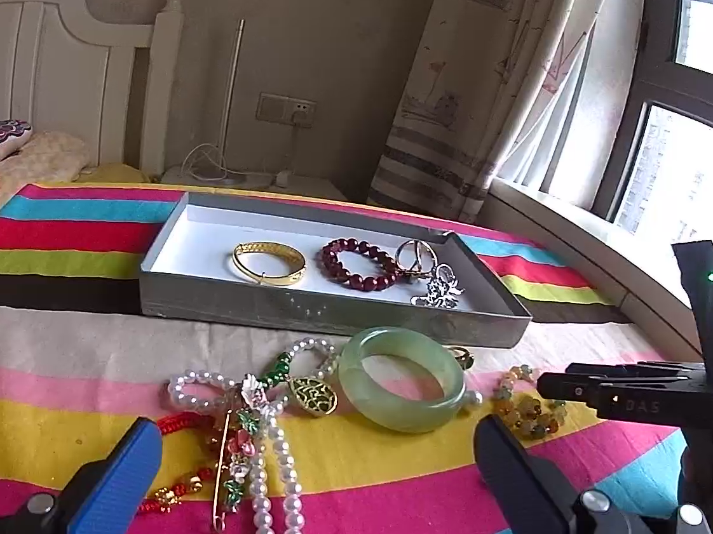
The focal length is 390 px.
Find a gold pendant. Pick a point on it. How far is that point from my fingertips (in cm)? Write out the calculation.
Where the fingertips would meet: pixel (317, 415), depth ≈ 13.1 cm
Gold pendant: pixel (311, 392), depth ≈ 20.6 cm
Forward = object depth − fingertip depth = 20.6 − 13.1 = 7.5 cm
Right of the fingertips ≈ -0.4 cm
Down from the fingertips ≈ 0.8 cm
Straight-line distance = √(forward² + right² + down²) = √(7.5² + (-0.4)² + 0.8²) = 7.6 cm
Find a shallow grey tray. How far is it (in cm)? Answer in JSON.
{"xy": [183, 289], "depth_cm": 23.2}
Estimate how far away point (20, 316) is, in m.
0.210
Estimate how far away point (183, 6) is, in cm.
81.8
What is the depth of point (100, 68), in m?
0.830
